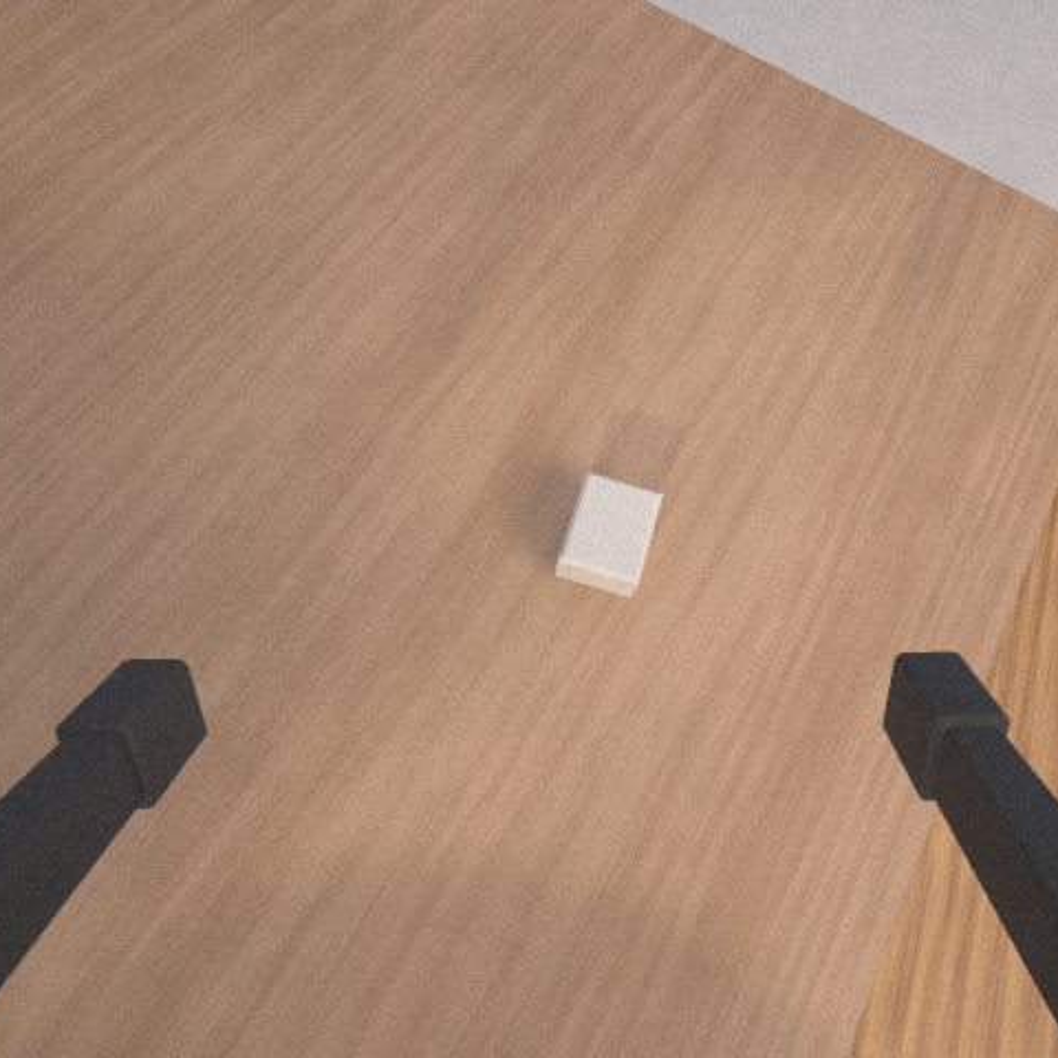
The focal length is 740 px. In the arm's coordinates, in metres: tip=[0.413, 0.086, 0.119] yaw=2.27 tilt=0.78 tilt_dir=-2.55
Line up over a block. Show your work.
Block: pixel (609, 534)
Where the gripper would land, going straight down: (536, 730)
Gap right in the picture ≈ 0.016 m
Gap up in the picture ≈ 0.044 m
Picture right, in the arm's axes = (cos(yaw), sin(yaw)) = (cos(2.27), sin(2.27)) = (-0.644, 0.765)
Picture up, in the arm's axes = (-sin(yaw), cos(yaw)) = (-0.765, -0.644)
Move = gap right × picture right + gap up × picture up = 0.016 × (-0.644, 0.765) + 0.044 × (-0.765, -0.644) = (-0.044, -0.016) m
Goal = tip + move = (0.413, 0.086) + (-0.044, -0.016) = (0.369, 0.070) m
Length of the move = √((-0.044)² + (-0.016)²) = 0.047 m
Already lined up (within 0.02 m)? 0.047 ≥ 0.02, so no
